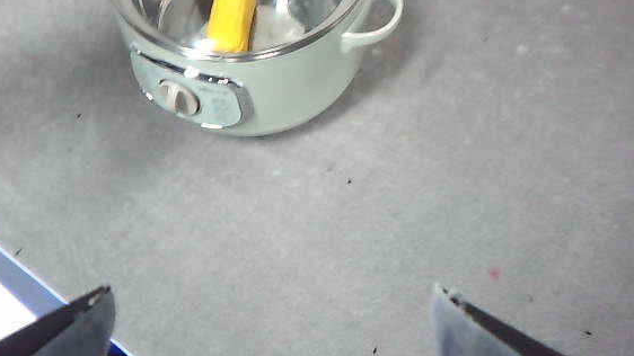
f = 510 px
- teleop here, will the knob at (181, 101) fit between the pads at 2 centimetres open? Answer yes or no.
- No.
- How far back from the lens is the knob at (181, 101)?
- 45.8 centimetres.
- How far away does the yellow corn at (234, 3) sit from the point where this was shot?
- 50.7 centimetres.
